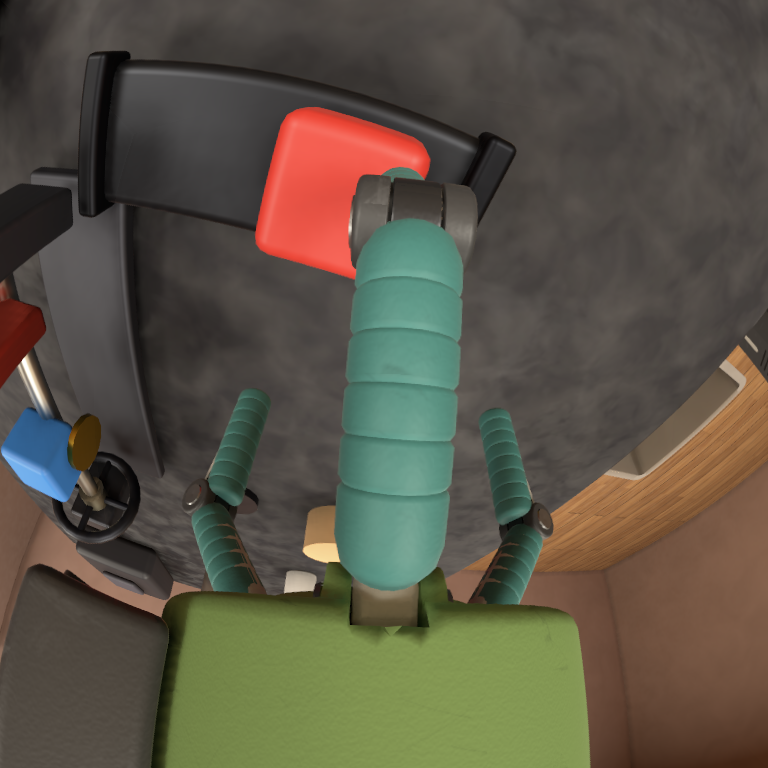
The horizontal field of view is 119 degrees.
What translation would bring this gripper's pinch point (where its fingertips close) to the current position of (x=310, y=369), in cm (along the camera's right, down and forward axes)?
(-5.5, 0.0, 14.6)

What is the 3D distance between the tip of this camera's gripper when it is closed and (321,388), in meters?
0.168

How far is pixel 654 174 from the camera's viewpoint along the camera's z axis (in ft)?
0.513

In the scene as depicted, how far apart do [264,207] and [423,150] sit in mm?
60

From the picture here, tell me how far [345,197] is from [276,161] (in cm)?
2.8

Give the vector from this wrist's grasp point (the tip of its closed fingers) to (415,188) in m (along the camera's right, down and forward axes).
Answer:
(0.005, -0.014, -0.088)

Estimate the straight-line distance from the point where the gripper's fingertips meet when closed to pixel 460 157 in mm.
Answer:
93

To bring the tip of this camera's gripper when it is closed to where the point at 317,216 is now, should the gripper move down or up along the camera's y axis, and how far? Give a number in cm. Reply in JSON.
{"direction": "up", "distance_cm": 4.9}

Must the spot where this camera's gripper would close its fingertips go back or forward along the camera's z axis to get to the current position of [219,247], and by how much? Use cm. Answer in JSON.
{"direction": "forward", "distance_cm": 7.4}

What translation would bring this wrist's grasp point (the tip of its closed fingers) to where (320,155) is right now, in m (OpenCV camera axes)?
(-0.021, -0.065, -0.025)

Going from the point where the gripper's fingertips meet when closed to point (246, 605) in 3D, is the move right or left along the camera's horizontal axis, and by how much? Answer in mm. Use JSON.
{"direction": "left", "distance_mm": 16}

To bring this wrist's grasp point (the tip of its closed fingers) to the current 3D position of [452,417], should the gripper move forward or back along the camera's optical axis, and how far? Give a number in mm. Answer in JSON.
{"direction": "back", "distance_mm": 89}

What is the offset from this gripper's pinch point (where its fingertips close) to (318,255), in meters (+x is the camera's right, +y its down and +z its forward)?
(-0.024, -0.037, 0.002)

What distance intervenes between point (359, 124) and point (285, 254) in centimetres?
5.6

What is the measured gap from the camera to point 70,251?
0.567ft

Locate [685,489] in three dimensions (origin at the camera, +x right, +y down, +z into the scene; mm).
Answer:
(2319, 812, 2098)

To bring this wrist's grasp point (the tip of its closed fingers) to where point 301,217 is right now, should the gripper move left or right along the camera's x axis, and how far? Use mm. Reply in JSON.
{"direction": "left", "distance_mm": 29}

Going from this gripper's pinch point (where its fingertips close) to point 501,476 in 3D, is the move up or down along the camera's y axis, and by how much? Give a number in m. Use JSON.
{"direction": "down", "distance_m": 0.045}

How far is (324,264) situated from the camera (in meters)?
0.136

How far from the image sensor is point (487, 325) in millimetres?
244
